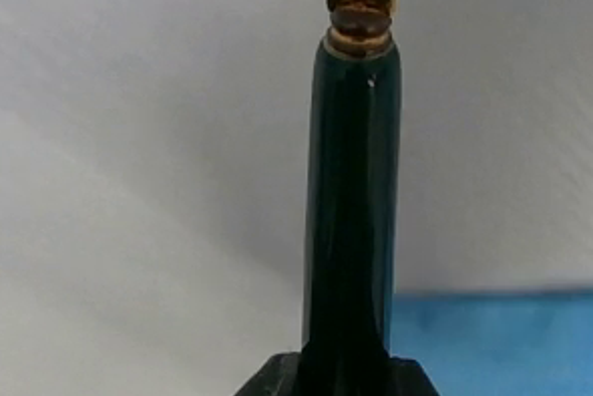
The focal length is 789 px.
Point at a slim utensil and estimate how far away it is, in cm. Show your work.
Pixel: (350, 189)
Edges: (310, 113), (398, 116)
Size in pixels = sqrt((398 - 310)^2 + (116 - 113)^2) = 88 px
Actual size: about 1.1 cm
Depth = focal length * actual size / size in pixels = 789 * 1.1 / 88 = 9.9 cm
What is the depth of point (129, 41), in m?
0.134
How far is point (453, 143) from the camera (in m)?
0.148
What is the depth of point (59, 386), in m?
0.195
